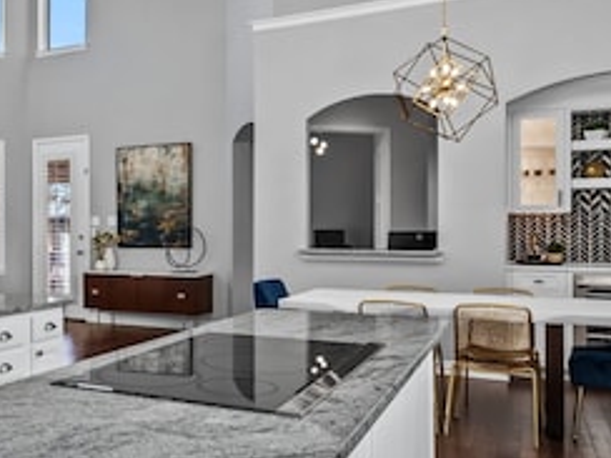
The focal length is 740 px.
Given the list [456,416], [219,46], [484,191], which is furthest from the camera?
[219,46]

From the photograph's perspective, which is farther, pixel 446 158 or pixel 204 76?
pixel 204 76

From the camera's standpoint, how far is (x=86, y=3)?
8.54 meters

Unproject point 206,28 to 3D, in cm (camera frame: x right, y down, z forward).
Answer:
(-111, -219, 805)

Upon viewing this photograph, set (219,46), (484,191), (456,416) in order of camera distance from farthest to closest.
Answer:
(219,46), (484,191), (456,416)

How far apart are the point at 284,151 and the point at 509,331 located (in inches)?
117

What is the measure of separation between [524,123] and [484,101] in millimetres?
500

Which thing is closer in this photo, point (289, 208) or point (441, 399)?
point (441, 399)

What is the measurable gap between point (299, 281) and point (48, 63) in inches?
174

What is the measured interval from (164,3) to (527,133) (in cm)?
408

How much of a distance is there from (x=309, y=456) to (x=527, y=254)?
19.1 feet

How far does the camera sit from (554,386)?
455cm

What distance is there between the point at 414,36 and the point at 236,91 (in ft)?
7.00

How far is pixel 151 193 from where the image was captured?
8182 mm

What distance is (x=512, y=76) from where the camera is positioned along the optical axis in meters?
6.21

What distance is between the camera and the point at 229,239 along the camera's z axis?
7974 mm

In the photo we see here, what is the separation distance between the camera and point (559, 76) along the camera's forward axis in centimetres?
614

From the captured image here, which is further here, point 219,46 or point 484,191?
point 219,46

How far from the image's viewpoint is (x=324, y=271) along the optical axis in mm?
6568

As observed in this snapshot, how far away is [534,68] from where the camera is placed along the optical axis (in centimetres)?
618

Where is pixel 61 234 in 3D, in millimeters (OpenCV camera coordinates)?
(-2949, 58, 8526)

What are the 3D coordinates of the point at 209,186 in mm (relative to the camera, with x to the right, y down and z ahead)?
(-1079, -466, 8049)

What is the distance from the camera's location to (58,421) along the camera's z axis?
1182 millimetres
